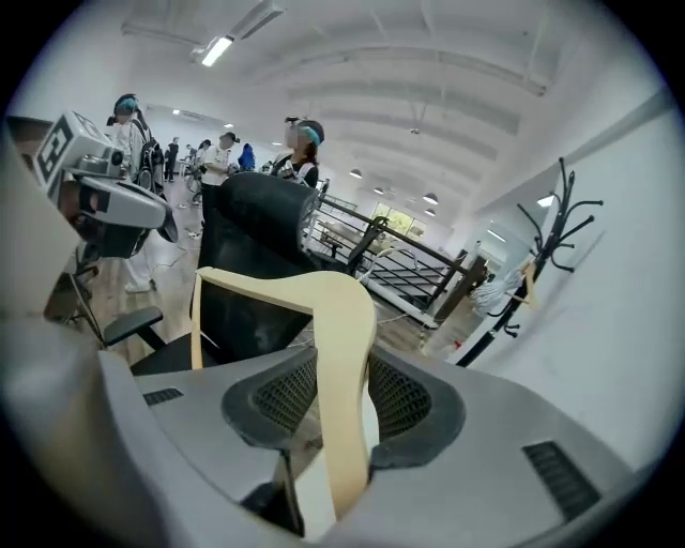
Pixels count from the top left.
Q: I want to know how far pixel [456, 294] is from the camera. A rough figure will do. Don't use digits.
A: Two hundred two centimetres.
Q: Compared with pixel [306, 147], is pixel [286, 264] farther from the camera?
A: No.
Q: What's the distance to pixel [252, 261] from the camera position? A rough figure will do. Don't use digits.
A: Forty-three centimetres.
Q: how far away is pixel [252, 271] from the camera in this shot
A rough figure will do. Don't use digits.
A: Forty-three centimetres.
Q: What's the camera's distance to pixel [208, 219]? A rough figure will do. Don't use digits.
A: Forty-seven centimetres.
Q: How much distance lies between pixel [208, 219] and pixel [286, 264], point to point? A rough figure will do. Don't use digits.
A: Thirty-nine centimetres.
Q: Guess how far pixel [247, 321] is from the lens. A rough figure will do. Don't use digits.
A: Forty-four centimetres.
